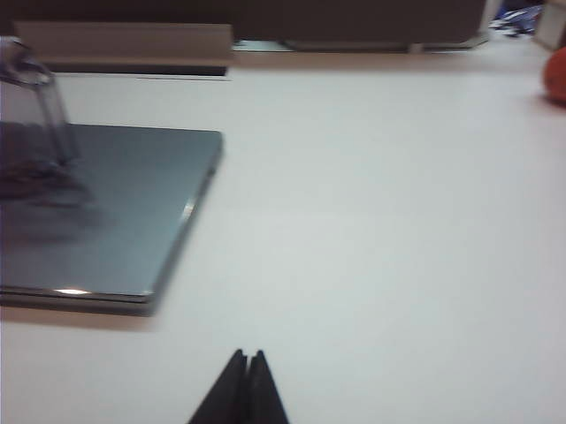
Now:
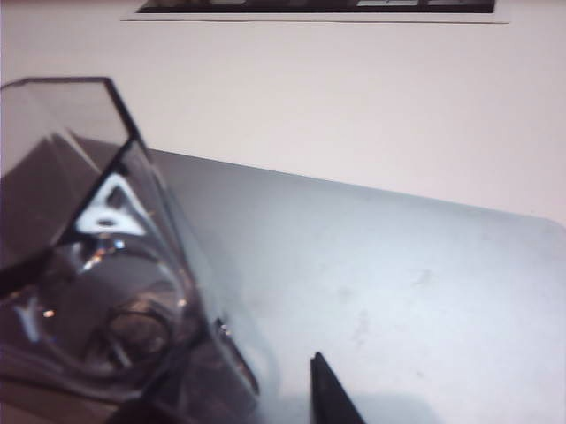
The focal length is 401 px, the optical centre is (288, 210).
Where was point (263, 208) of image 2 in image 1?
[87, 137]
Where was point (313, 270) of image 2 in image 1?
[111, 152]
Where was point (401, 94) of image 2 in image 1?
[173, 106]
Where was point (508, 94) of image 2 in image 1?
[225, 105]
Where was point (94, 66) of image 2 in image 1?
out of view
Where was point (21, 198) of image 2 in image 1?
out of view
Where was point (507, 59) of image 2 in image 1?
[228, 93]
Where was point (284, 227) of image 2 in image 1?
[98, 142]
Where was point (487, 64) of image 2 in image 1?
[218, 95]
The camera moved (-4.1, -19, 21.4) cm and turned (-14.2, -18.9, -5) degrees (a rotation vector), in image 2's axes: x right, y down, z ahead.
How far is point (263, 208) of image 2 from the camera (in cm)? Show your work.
Same point in image 1: (87, 137)
Lens distortion: small
Without the rotation = (87, 137) rotated by (14.2, 18.9, 5) degrees = (236, 28)
Disparity in y = 28 - 208 = -180 px
Pixels from centre = 28 - 210 = -182 px
Depth = (focal length × move down - pixels from centre × move ahead) / disparity = (401 × (-19) - (-182) × 21.4) / (-180) = (-7619 - (-3894.8)) / (-180) = -3724.2 / (-180) = 20.7 cm
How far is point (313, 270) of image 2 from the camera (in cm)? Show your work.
Same point in image 1: (111, 152)
Lens distortion: small
Without the rotation = (111, 152) rotated by (14.2, 18.9, 5) degrees = (257, 44)
Disparity in y = 44 - 270 = -226 px
Pixels from centre = 44 - 210 = -166 px
Depth = (focal length × move down - pixels from centre × move ahead) / disparity = (401 × (-19) - (-166) × 21.4) / (-226) = (-7619 - (-3552.4)) / (-226) = -4066.6 / (-226) = 18.0 cm
